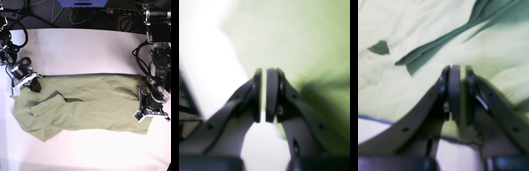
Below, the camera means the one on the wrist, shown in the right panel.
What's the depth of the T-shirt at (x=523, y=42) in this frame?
Close to 101 mm.

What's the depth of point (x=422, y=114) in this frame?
Close to 70 mm.

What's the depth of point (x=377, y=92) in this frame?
Close to 185 mm.

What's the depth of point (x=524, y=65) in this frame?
Close to 99 mm.

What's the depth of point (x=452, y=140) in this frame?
Close to 114 mm.

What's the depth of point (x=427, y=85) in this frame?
Close to 138 mm.

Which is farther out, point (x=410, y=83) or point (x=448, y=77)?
Point (x=410, y=83) is deeper.

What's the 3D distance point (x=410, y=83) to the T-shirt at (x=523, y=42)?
I get 120 mm.

